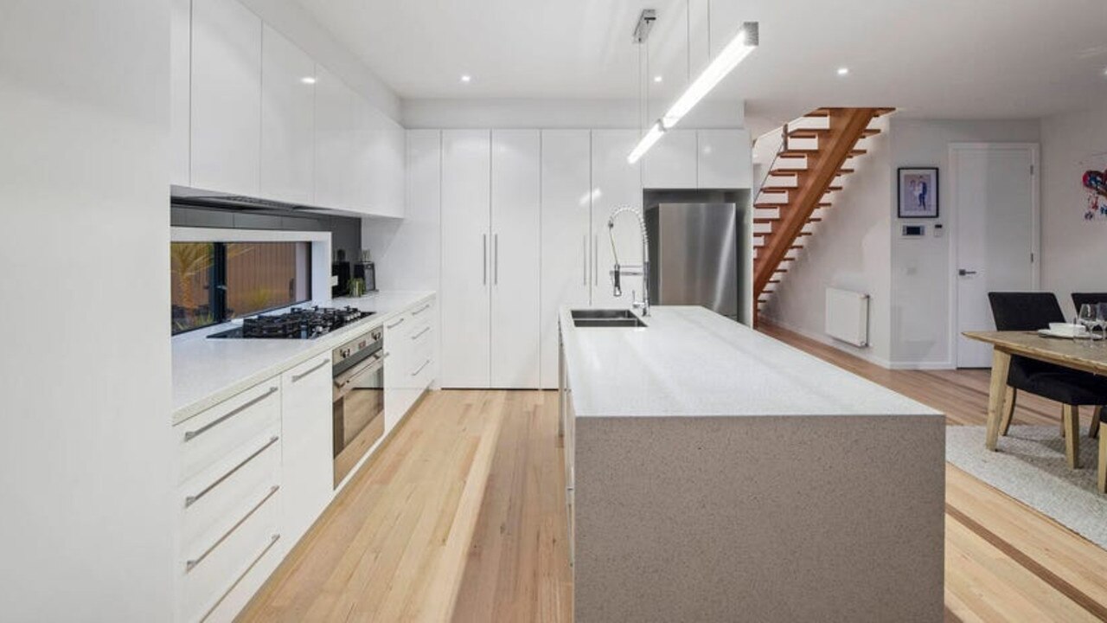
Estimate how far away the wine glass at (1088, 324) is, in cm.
362.9
